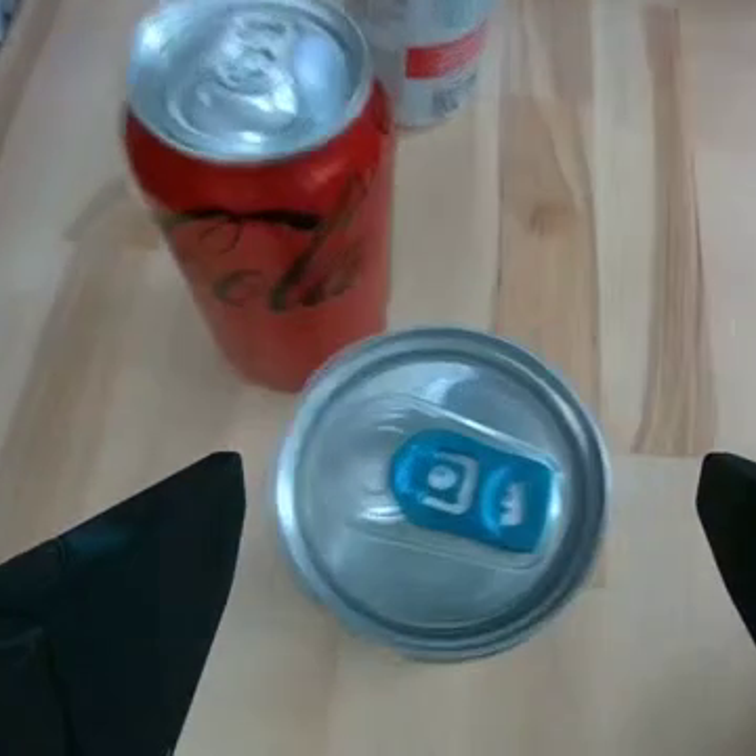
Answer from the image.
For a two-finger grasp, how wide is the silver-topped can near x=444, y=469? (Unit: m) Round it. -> 0.05
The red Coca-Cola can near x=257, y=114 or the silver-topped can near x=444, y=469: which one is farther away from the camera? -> red Coca-Cola can
